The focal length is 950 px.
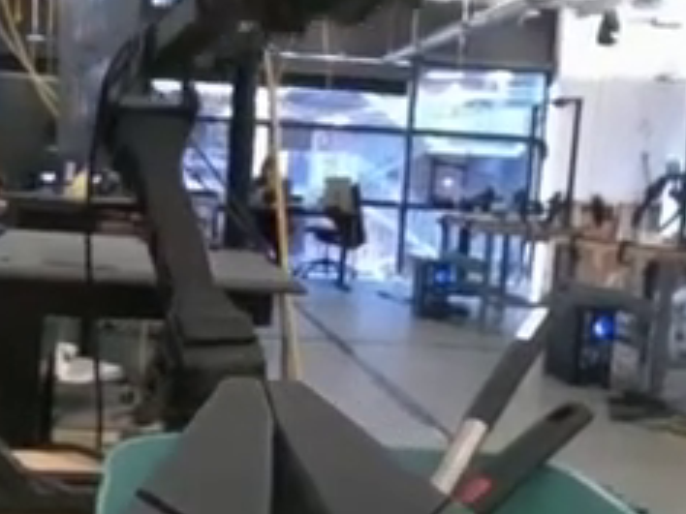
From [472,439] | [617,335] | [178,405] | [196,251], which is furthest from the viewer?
[617,335]

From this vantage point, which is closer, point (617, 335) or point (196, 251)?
point (196, 251)

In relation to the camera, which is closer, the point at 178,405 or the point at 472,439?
the point at 472,439

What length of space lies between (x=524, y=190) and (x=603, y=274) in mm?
634

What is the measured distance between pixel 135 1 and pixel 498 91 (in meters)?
4.372

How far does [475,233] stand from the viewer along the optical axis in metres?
5.391

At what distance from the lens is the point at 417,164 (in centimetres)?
535.2

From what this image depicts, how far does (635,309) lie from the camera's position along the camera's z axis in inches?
185.54

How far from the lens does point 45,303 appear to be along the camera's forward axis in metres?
1.130

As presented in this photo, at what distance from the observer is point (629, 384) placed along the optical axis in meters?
4.736

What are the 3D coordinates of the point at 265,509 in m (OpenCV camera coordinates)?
(-0.006, 0.020, 0.074)

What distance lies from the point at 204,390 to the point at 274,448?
0.629 meters

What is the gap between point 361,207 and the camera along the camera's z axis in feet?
17.476

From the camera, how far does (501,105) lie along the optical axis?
5385mm

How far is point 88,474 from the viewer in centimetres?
77.8

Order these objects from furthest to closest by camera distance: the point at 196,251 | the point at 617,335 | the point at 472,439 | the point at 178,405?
1. the point at 617,335
2. the point at 196,251
3. the point at 178,405
4. the point at 472,439

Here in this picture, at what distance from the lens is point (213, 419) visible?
91 mm

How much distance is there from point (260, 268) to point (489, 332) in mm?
4128

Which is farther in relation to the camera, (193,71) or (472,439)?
(193,71)

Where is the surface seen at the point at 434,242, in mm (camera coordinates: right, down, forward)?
(482, -80, 5398)

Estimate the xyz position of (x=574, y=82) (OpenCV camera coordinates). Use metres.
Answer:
(1.233, -0.955, 5.433)

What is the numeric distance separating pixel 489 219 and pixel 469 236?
179 mm

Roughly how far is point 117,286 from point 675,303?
13.072 feet
